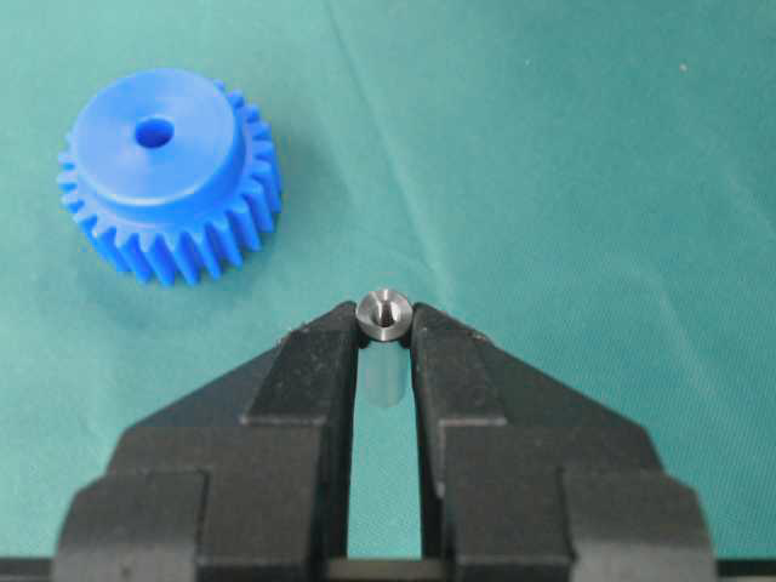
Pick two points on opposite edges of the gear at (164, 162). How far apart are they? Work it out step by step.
Actual size ≈ 8.0 cm
Edges: (110, 86), (238, 264)
Apparent size = √((238 - 110)² + (264 - 86)²) = 219 px
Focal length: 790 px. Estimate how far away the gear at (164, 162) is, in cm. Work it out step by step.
Depth = focal length × actual size / apparent size = 790 × 8.0 / 219 = 28.9 cm
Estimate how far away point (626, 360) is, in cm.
28.5
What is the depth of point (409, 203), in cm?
31.5
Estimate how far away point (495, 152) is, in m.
0.325
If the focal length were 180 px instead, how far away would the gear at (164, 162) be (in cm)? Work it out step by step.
Depth = focal length × actual size / apparent size = 180 × 8.0 / 219 = 6.6 cm
